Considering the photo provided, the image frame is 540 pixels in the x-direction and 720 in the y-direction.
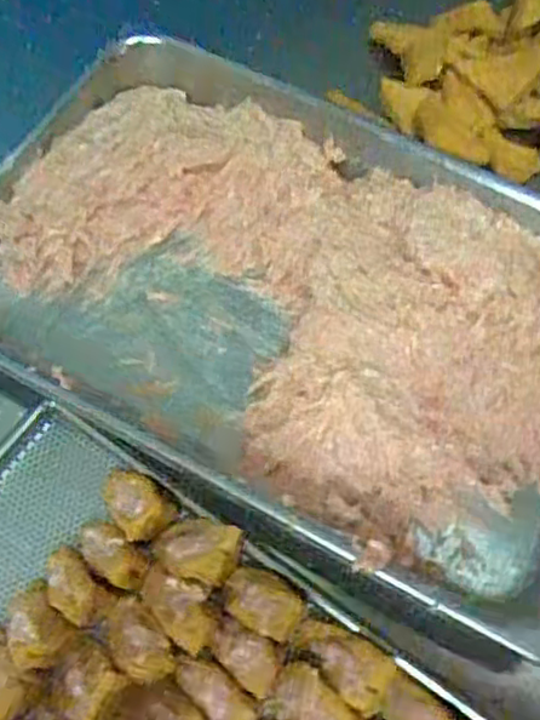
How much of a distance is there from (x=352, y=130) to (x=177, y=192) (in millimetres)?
161

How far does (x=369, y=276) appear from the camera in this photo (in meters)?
0.612

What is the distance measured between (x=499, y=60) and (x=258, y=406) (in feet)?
1.273

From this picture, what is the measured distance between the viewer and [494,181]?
0.620 metres

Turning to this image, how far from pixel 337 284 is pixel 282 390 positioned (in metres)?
0.100

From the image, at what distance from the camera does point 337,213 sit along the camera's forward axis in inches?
25.21

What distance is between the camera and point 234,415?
60.5cm

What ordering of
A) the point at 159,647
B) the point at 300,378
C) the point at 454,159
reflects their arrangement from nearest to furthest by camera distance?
the point at 159,647
the point at 300,378
the point at 454,159

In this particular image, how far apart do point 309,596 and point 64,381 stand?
0.225 m

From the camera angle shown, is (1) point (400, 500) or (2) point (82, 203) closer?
(1) point (400, 500)

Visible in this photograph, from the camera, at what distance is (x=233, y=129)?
0.679 meters

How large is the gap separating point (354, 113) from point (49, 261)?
287mm

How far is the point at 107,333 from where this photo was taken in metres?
0.632

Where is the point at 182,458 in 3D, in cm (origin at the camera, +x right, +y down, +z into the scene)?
(-5.7, 6.5, 51.8)

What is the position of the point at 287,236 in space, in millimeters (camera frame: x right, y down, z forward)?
(15, -102, 636)

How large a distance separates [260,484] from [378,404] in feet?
0.340

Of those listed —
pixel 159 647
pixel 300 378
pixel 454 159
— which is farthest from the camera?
pixel 454 159

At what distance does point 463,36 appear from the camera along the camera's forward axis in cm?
72.7

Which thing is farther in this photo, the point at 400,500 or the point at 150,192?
the point at 150,192

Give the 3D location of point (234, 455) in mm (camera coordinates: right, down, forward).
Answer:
(-26, 71, 587)

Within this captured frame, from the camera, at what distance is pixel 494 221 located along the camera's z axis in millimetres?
616

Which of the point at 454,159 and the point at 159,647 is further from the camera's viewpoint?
the point at 454,159

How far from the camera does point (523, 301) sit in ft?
1.933
